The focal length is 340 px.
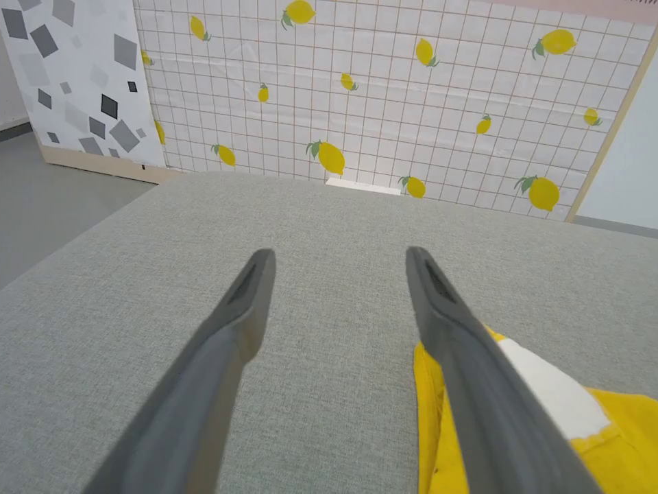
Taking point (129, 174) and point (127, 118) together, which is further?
point (129, 174)

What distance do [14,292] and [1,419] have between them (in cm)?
13.4

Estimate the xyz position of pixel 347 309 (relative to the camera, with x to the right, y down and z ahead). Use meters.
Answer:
(0.015, 0.050, 0.272)

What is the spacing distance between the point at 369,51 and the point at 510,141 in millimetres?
424

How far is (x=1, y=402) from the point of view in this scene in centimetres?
20.3

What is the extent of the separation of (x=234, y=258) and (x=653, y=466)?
0.327m

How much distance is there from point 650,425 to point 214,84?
1060 mm

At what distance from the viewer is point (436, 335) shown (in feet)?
0.267

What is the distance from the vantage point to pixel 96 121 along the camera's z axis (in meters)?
1.062

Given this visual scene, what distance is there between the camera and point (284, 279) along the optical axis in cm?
29.6

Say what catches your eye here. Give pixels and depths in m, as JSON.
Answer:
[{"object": "lemon-patterned wall panel", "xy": [370, 103], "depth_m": 0.860}]

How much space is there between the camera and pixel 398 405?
0.212 metres

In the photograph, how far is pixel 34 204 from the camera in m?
1.060

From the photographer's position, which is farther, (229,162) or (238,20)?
(229,162)

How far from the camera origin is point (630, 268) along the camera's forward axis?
0.344 m

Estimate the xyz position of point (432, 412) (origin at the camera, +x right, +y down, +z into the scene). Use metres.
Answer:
(0.064, 0.101, 0.205)

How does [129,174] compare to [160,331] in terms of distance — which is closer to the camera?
[160,331]

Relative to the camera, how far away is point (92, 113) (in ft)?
3.430
